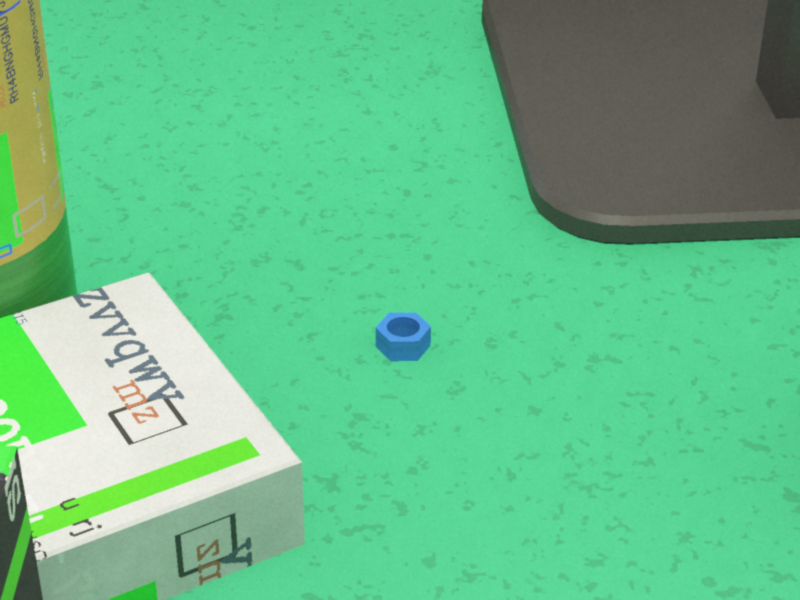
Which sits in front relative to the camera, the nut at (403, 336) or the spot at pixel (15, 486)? The spot at pixel (15, 486)
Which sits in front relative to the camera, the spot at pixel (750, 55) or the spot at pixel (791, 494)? The spot at pixel (791, 494)
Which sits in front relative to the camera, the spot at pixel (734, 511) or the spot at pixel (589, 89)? The spot at pixel (734, 511)
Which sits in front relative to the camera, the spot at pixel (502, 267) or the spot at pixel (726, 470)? The spot at pixel (726, 470)
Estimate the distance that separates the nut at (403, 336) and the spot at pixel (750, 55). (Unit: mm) About 187 millimetres
